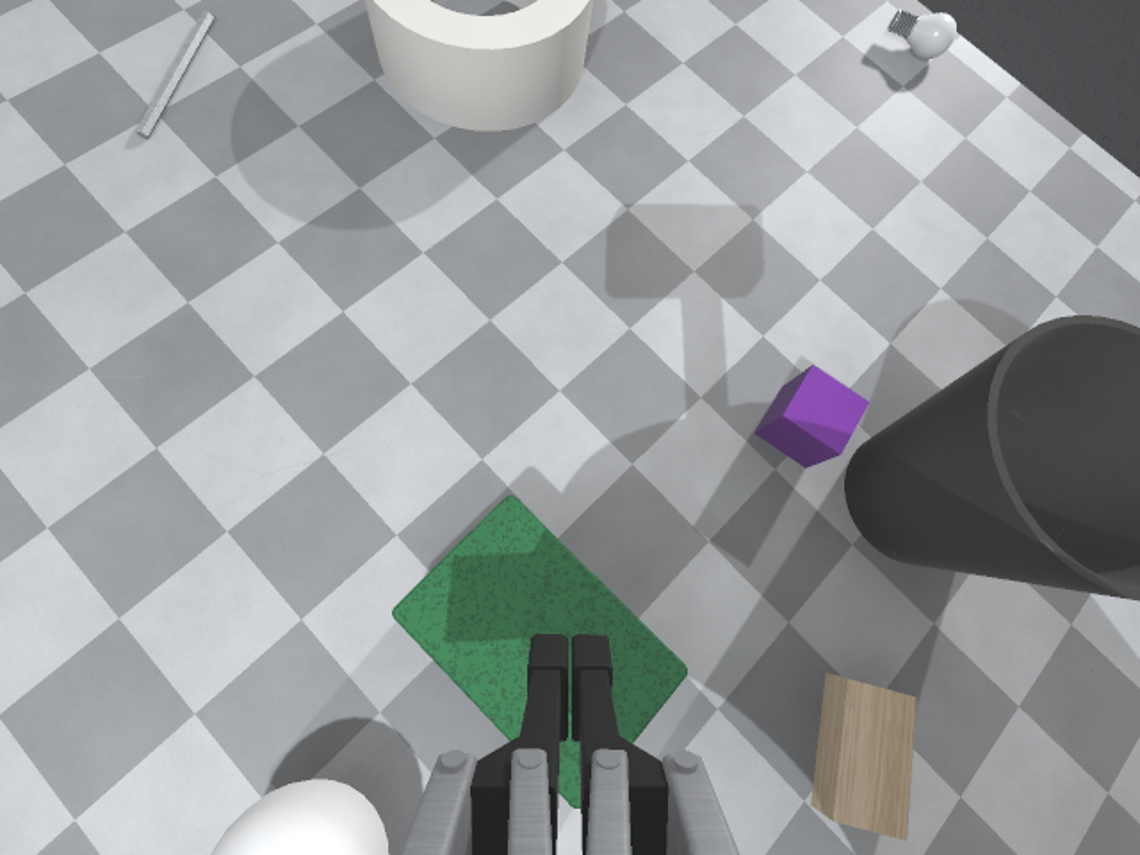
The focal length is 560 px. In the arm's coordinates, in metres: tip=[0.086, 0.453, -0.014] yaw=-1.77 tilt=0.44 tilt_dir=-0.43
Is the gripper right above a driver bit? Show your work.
Driver bit: pixel (175, 75)
Where the gripper would land: (557, 653)
Offset right in the image ≈ -0.194 m
Offset up in the image ≈ 0.273 m
Image right, in the arm's axes = (cos(yaw), sin(yaw)) = (cos(-1.77), sin(-1.77)) = (-0.198, -0.980)
Image up, in the arm's axes = (-sin(yaw), cos(yaw)) = (0.980, -0.198)
Move = offset right * image right + offset up * image up = -0.194 * (-0.198, -0.980) + 0.273 * (0.980, -0.198) = (0.306, 0.136) m
Target = tip + move = (0.086, 0.453) + (0.306, 0.136) = (0.392, 0.589) m
Distance to move = sqrt(0.306^2 + 0.136^2) = 0.335 m
Lined up (within 0.02 m)? 0.335 >= 0.02, so no
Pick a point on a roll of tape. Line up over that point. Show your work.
Roll of tape: pixel (481, 59)
Where the gripper would land: (557, 653)
Offset right in the image ≈ -0.037 m
Offset up in the image ≈ 0.258 m
Image right, in the arm's axes = (cos(yaw), sin(yaw)) = (cos(-1.77), sin(-1.77)) = (-0.198, -0.980)
Image up, in the arm's axes = (-sin(yaw), cos(yaw)) = (0.980, -0.198)
Move = offset right * image right + offset up * image up = -0.037 * (-0.198, -0.980) + 0.258 * (0.980, -0.198) = (0.260, -0.015) m
Target = tip + move = (0.086, 0.453) + (0.260, -0.015) = (0.346, 0.438) m
Distance to move = sqrt(0.260^2 + (-0.015)^2) = 0.260 m
Lined up before moving (within 0.02 m)? 0.260 >= 0.02, so no
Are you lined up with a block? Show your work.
Block: pixel (864, 756)
Where the gripper would land: (557, 653)
Offset right in the image ≈ 0.124 m
Offset up in the image ≈ -0.041 m
Image right, in the arm's axes = (cos(yaw), sin(yaw)) = (cos(-1.77), sin(-1.77)) = (-0.198, -0.980)
Image up, in the arm's axes = (-sin(yaw), cos(yaw)) = (0.980, -0.198)
Move = offset right * image right + offset up * image up = 0.124 * (-0.198, -0.980) + (-0.041) * (0.980, -0.198) = (-0.065, -0.113) m
Target = tip + move = (0.086, 0.453) + (-0.065, -0.113) = (0.021, 0.340) m
Distance to move = sqrt((-0.065)^2 + (-0.113)^2) = 0.130 m
Lined up (within 0.02 m)? 0.130 >= 0.02, so no
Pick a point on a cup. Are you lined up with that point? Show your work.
Cup: pixel (1051, 458)
Where the gripper would land: (557, 653)
Offset right in the image ≈ 0.205 m
Offset up in the image ≈ 0.074 m
Image right, in the arm's axes = (cos(yaw), sin(yaw)) = (cos(-1.77), sin(-1.77)) = (-0.198, -0.980)
Image up, in the arm's axes = (-sin(yaw), cos(yaw)) = (0.980, -0.198)
Move = offset right * image right + offset up * image up = 0.205 * (-0.198, -0.980) + 0.074 * (0.980, -0.198) = (0.032, -0.216) m
Target = tip + move = (0.086, 0.453) + (0.032, -0.216) = (0.118, 0.237) m
Distance to move = sqrt(0.032^2 + (-0.216)^2) = 0.218 m
Lined up (within 0.02 m)? 0.218 >= 0.02, so no
